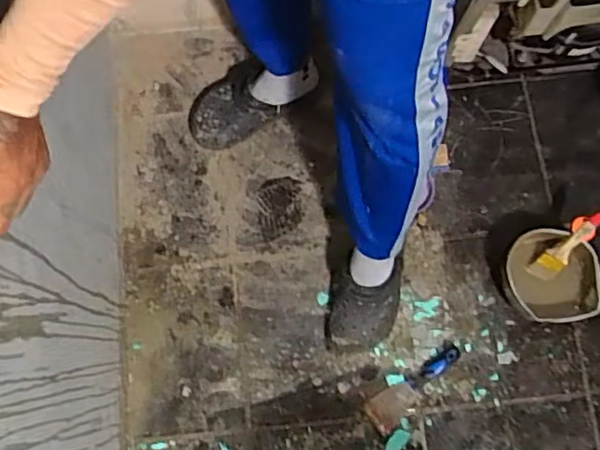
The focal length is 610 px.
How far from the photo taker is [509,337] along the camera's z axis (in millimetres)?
1142

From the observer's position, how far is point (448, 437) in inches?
42.78

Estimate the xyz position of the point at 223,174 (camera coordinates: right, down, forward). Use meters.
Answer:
(-0.151, -0.097, 1.180)

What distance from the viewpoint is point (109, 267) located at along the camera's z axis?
100.0 centimetres

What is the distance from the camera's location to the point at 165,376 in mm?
1097

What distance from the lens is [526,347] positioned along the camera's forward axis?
3.726 ft

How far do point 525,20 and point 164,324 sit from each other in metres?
0.816

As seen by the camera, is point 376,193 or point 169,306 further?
point 169,306

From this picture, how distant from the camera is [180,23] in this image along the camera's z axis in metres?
1.213

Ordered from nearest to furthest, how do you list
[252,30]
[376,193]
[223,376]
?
[376,193]
[252,30]
[223,376]

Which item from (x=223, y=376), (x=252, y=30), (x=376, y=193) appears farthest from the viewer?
(x=223, y=376)

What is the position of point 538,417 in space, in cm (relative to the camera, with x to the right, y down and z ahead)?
(42.0, 34.5, 110.0)

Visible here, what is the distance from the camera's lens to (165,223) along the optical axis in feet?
3.791

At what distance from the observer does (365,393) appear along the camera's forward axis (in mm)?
1101

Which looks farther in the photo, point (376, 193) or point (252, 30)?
point (252, 30)

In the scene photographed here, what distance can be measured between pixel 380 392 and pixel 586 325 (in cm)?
40.7

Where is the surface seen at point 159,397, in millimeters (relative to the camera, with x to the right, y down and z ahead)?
(-256, 312, 1088)

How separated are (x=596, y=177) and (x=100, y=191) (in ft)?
2.990

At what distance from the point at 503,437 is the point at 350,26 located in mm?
810

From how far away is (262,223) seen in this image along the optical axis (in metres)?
1.165

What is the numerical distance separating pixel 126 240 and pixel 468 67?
73.8cm

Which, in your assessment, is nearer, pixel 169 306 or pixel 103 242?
pixel 103 242

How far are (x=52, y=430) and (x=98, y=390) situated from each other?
0.177m
